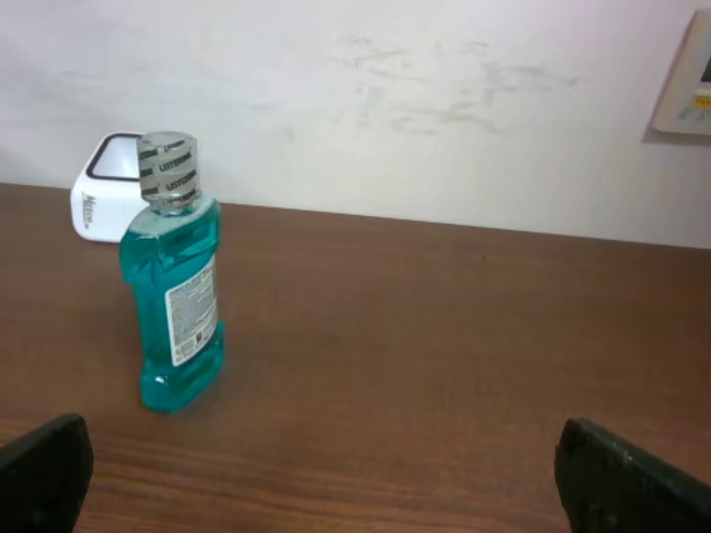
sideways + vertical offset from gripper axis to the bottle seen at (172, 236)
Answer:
left: 8.3 cm, then down: 2.4 cm
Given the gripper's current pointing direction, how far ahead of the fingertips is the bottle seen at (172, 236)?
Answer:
17.3 cm
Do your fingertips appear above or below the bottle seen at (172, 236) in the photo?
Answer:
below
